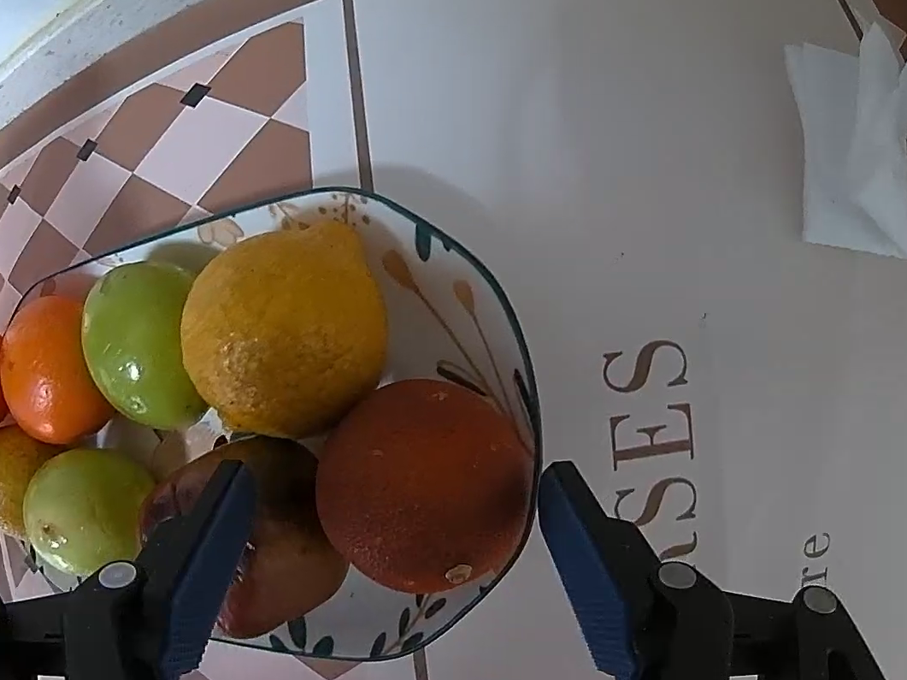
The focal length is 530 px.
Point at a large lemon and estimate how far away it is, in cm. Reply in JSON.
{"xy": [282, 330], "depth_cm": 12.9}
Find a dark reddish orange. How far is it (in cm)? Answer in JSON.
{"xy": [424, 484], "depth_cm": 11.3}
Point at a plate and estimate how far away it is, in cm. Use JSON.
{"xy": [498, 303], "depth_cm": 14.6}
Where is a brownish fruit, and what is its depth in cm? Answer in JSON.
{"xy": [278, 548], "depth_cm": 13.0}
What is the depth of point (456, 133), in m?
0.184
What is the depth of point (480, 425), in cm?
12.2
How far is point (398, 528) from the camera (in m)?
0.113
